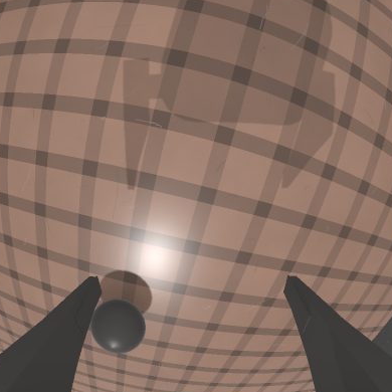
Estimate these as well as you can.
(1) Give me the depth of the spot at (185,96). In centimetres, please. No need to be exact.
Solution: It's 11cm away.
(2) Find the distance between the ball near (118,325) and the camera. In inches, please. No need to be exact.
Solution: That's 5in.
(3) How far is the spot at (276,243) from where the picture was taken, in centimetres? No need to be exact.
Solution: Maybe 14cm.
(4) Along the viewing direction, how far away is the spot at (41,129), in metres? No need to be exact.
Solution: About 0.11m.
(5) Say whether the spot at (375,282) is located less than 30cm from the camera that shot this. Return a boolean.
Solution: true
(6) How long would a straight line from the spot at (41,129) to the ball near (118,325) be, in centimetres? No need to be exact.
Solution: ~13cm
